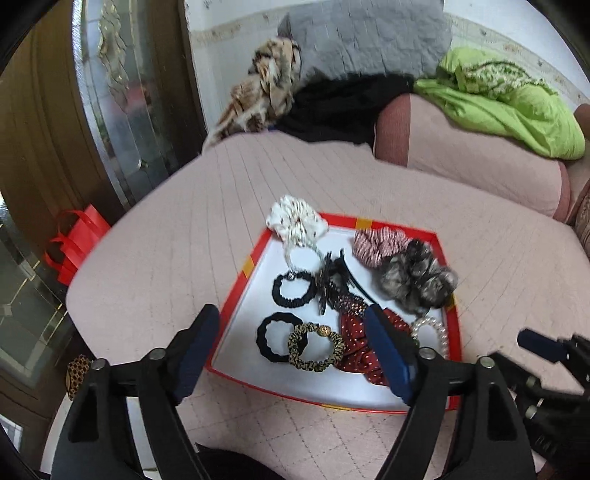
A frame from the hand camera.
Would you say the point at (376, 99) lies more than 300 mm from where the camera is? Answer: yes
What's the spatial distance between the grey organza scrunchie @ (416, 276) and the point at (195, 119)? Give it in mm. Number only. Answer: 1178
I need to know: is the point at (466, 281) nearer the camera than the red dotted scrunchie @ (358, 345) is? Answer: no
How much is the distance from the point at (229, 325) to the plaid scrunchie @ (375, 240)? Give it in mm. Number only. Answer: 222
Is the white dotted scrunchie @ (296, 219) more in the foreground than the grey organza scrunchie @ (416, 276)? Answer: no
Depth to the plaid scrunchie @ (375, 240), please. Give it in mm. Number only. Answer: 301
